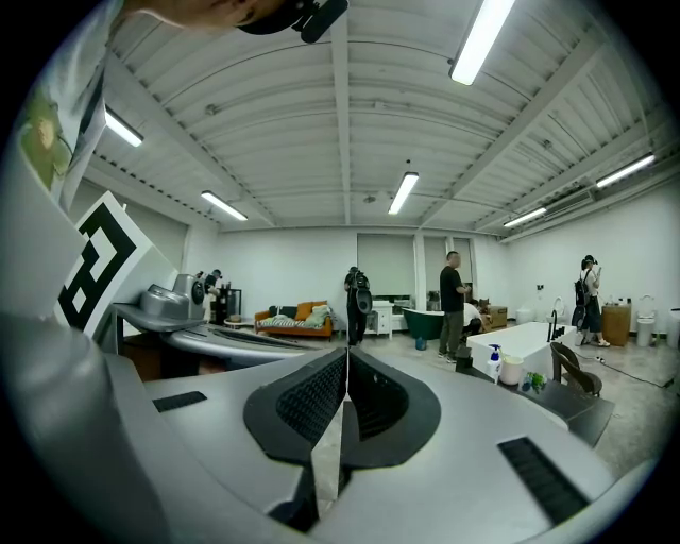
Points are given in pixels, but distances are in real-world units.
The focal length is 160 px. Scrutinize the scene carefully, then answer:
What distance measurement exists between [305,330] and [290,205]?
270.9cm

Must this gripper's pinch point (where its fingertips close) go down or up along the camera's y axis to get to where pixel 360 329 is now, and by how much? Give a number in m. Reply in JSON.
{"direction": "down", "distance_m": 1.062}

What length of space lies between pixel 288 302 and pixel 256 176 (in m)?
2.80

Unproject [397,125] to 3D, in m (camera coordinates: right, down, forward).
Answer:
(0.584, -1.622, 1.385)

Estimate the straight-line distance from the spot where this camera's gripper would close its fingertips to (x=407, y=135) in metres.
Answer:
2.30

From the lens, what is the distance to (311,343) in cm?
300.1

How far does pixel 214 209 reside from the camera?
3.12 m

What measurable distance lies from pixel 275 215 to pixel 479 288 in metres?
5.69

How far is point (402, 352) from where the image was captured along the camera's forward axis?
255.6 centimetres

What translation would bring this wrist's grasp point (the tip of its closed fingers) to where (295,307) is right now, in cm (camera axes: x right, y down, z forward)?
(-118.5, 83.6, 358.6)

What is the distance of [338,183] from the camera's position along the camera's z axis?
252.9 centimetres

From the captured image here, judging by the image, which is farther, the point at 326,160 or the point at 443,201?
the point at 443,201

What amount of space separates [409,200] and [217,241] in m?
5.22

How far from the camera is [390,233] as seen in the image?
13.352ft

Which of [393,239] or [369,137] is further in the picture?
[393,239]

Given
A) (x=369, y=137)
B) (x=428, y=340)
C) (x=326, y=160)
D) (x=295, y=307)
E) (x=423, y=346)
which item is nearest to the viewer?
(x=369, y=137)

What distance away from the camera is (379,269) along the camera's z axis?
4.06 meters

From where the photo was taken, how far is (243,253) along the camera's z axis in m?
3.92

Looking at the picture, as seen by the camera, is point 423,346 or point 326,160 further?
point 423,346

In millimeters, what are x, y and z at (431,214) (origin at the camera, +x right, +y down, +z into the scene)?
(1953, -1281, 3271)

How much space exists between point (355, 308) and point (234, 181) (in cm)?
313.4

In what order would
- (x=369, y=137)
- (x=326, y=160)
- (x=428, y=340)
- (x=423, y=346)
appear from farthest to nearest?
1. (x=428, y=340)
2. (x=423, y=346)
3. (x=326, y=160)
4. (x=369, y=137)

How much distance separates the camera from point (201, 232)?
3314 millimetres

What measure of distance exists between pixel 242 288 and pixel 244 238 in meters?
1.38

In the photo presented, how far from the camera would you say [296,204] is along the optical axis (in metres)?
3.24

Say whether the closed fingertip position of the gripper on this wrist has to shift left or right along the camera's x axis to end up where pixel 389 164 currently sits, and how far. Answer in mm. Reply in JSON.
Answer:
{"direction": "right", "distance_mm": 644}

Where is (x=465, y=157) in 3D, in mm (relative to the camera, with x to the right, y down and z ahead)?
(1692, -1590, 1657)
